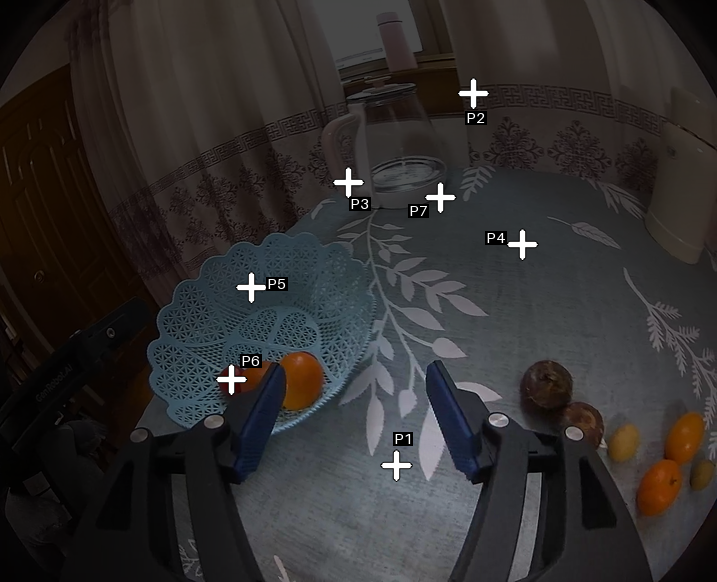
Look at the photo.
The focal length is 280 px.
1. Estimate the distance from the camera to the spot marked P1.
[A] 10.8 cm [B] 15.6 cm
B
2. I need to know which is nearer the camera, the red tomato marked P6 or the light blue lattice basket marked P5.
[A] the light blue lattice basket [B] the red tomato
B
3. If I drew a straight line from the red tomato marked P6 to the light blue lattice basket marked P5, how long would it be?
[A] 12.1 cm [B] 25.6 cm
A
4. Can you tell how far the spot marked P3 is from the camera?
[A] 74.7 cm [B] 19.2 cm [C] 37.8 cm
C
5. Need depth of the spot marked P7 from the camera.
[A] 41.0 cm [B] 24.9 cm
A
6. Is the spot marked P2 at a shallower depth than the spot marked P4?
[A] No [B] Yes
A
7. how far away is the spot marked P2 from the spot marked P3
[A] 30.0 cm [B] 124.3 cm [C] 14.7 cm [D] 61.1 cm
A
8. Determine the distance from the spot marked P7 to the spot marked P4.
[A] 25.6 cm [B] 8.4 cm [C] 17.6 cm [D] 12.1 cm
C
